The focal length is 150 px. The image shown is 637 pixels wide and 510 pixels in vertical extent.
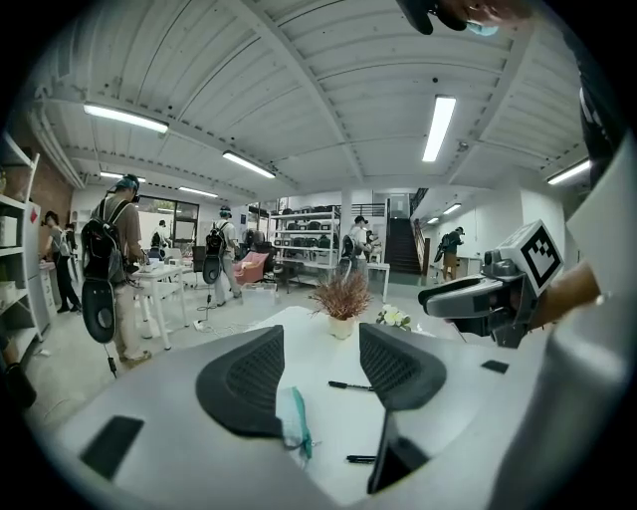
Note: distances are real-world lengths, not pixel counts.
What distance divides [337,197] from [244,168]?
2.938 meters

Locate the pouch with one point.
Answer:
(294, 421)

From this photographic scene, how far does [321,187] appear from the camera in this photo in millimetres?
3849

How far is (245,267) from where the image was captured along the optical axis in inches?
109.66

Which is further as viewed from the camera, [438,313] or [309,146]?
[309,146]

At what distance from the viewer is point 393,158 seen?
8.108 feet

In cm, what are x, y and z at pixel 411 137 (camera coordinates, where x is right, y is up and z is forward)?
(142.2, 179.9, 177.4)

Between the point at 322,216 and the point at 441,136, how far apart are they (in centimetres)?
276.3

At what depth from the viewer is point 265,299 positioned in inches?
97.67

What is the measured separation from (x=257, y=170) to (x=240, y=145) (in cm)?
57.2

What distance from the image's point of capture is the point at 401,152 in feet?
7.337

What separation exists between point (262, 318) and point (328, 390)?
6.616 feet

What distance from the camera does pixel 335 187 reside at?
3.687 meters

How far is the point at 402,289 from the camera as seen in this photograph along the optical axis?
354.2 centimetres

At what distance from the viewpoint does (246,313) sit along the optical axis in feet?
6.851

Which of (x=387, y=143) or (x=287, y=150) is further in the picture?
(x=287, y=150)

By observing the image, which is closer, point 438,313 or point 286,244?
point 438,313

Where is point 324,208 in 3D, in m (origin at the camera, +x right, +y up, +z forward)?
(0.122, 1.089, 3.543)
